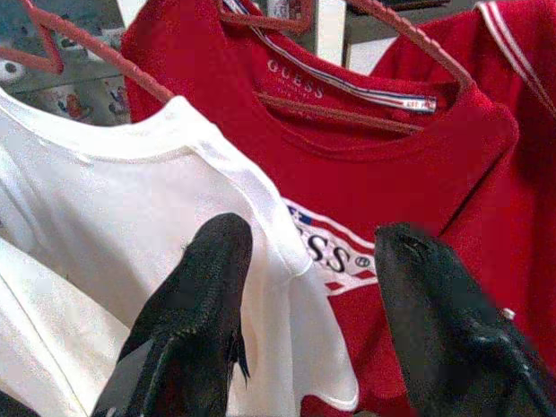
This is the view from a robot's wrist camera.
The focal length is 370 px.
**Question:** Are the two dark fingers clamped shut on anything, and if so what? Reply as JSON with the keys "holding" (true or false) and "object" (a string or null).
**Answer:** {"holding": false, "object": null}

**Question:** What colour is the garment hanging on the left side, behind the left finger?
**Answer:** White

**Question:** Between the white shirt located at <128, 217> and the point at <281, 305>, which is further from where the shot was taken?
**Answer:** The white shirt located at <128, 217>.

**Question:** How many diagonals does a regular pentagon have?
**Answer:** Five diagonals

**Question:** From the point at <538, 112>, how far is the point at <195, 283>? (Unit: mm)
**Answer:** 281 millimetres.

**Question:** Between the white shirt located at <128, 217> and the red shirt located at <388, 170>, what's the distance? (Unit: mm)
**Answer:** 194 millimetres.

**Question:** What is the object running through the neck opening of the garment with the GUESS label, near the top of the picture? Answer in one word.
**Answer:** Hanger

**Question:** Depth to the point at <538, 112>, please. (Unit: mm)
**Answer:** 251 millimetres.

